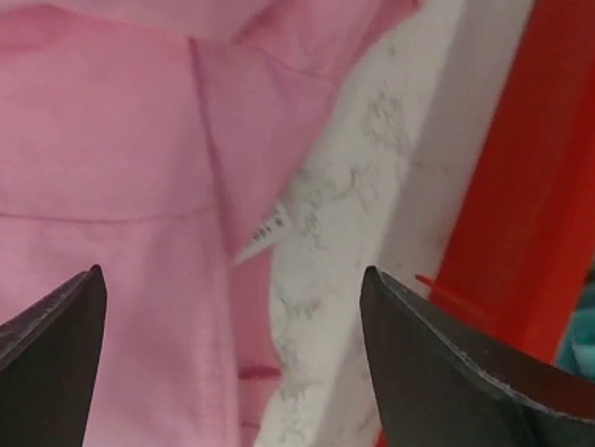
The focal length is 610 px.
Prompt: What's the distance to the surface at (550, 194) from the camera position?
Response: Approximately 0.18 m

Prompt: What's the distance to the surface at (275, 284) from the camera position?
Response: Approximately 0.23 m

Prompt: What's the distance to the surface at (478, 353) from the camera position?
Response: Approximately 0.10 m

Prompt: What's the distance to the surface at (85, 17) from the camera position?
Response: Approximately 0.19 m

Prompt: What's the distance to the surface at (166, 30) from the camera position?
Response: Approximately 0.19 m

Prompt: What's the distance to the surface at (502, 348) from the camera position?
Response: Approximately 0.10 m

